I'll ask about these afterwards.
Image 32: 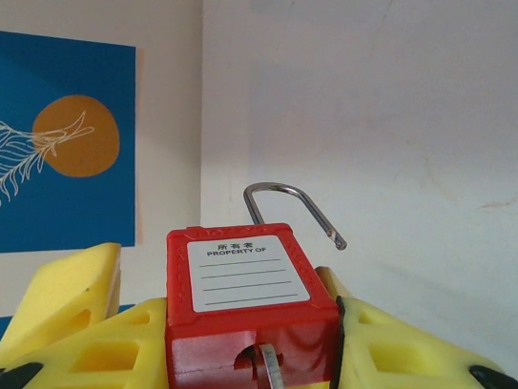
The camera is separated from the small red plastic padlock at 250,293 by 8.4 cm.
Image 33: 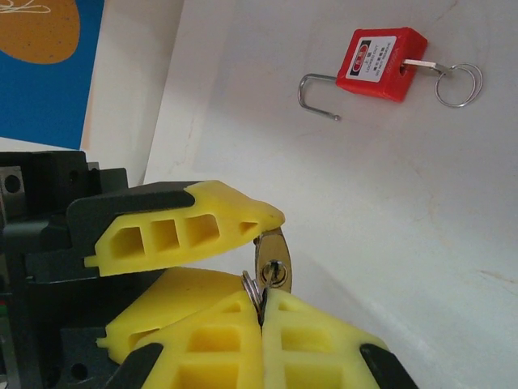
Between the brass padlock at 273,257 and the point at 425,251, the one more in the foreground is the brass padlock at 273,257.
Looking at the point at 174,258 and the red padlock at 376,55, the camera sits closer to the point at 174,258.
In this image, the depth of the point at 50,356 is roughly 10.5 cm.
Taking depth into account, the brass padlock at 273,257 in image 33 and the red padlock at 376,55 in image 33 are 15.2 cm apart.
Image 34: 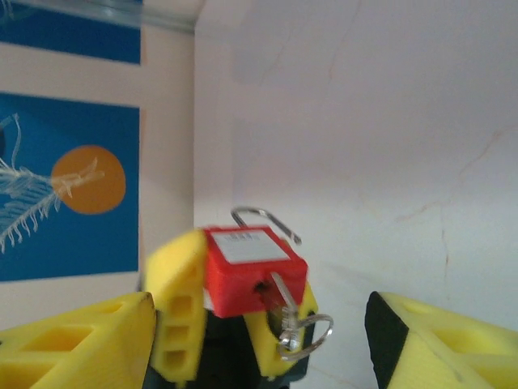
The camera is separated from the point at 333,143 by 29.2 cm.
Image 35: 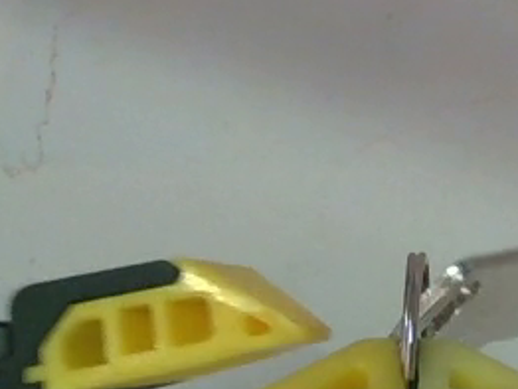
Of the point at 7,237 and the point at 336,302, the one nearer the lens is the point at 336,302.
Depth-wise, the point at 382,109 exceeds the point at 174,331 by 12.1 cm.
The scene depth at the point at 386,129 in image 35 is 31.1 cm.
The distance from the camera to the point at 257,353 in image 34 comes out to 16.1 cm.
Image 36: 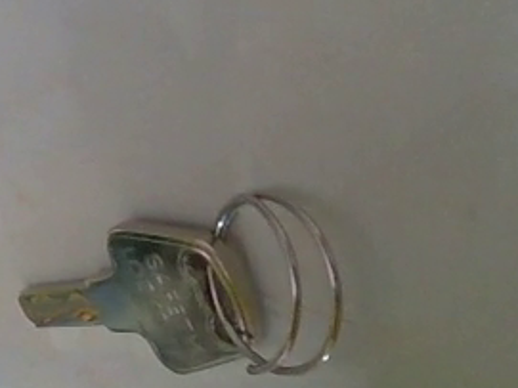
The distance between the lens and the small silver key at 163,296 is 10.6 cm.
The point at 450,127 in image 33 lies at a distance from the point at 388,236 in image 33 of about 7.2 cm.
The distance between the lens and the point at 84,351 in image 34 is 6.1 cm.
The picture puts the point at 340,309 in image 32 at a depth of 8.2 cm.
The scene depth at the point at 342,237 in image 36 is 8.8 cm.
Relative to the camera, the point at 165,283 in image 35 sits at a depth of 19.0 cm.
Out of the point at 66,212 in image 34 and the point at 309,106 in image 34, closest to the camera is the point at 309,106 in image 34.
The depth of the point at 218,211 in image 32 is 63.6 cm.
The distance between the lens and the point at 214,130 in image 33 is 42.4 cm.
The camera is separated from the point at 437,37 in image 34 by 19.9 cm.
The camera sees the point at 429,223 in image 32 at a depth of 22.0 cm.
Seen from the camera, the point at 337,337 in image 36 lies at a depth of 9.3 cm.
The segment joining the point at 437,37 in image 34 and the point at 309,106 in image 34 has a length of 14.5 cm.
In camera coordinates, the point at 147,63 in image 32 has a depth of 75.9 cm.
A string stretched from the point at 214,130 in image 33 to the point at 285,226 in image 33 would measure 20.1 cm.
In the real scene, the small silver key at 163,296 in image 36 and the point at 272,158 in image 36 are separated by 2.9 cm, point to point.
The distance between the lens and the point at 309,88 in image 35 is 33.8 cm.
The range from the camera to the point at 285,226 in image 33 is 28.1 cm.
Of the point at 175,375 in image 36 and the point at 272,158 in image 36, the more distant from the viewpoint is the point at 175,375 in image 36.
